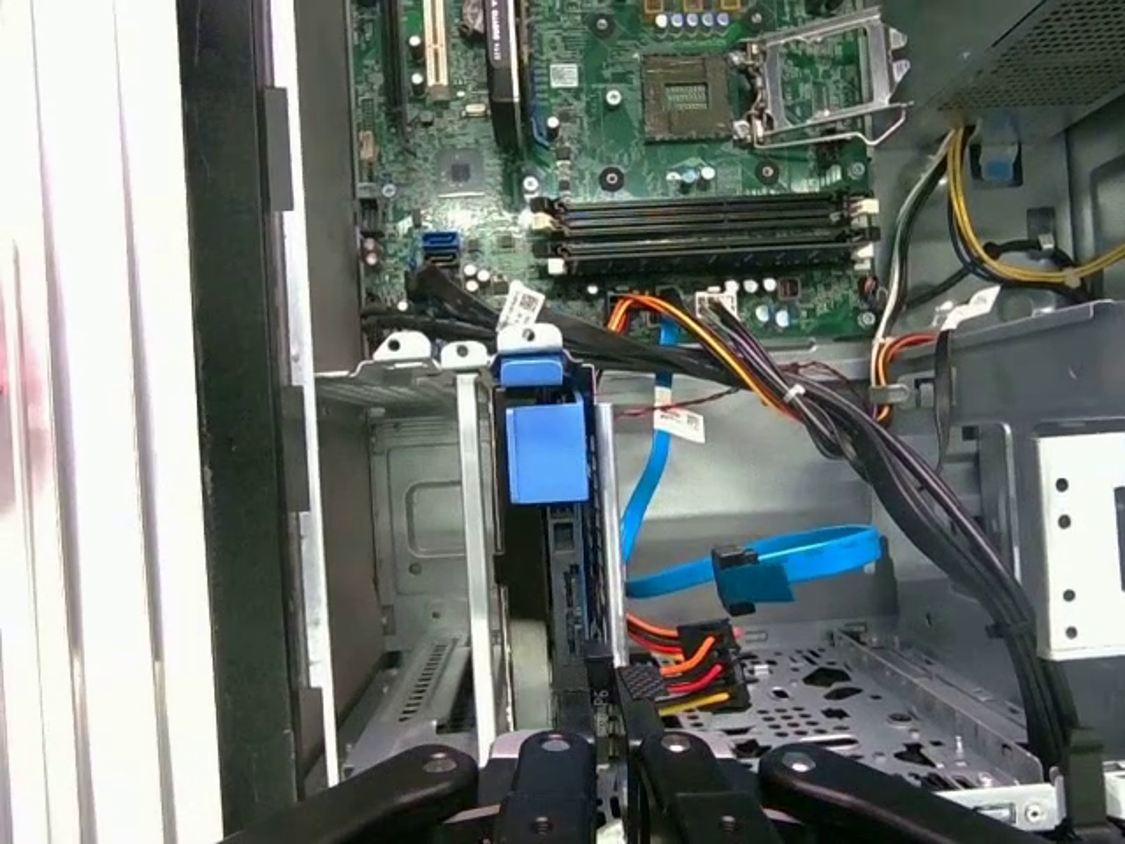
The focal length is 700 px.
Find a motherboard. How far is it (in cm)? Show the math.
Location: (565, 148)
Opposite edges: (357, 169), (869, 169)
Apparent size = 869 - 357 = 512 px
Real size ≈ 24.5 cm
Distance = focal length × real size / apparent size = 700 × 24.5 / 512 = 33.5 cm
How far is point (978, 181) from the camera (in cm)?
34.8
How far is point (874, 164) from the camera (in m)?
0.346
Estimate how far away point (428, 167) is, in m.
0.330
